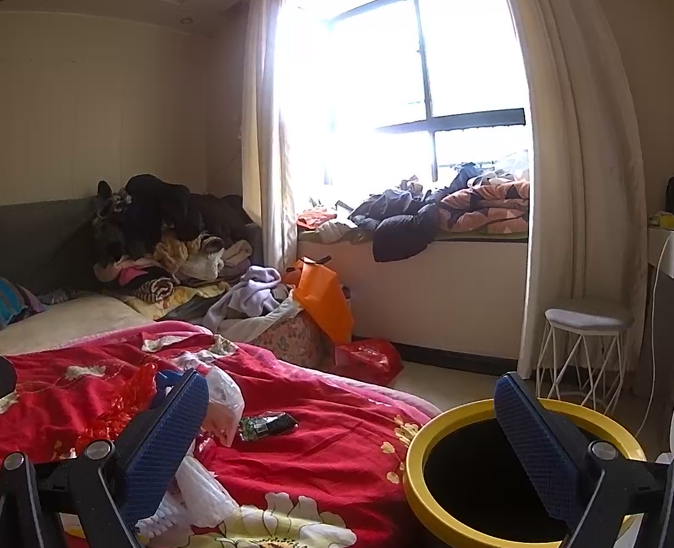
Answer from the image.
Input: How far is the spot at pixel (449, 191) from where the picture was taken, in m?
Output: About 1.65 m
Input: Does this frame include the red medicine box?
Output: No
Input: Find the depth of the bin. (Unit: m)
Output: About 0.18 m
Input: the depth at the dark wrapper, in m?
Output: About 0.40 m
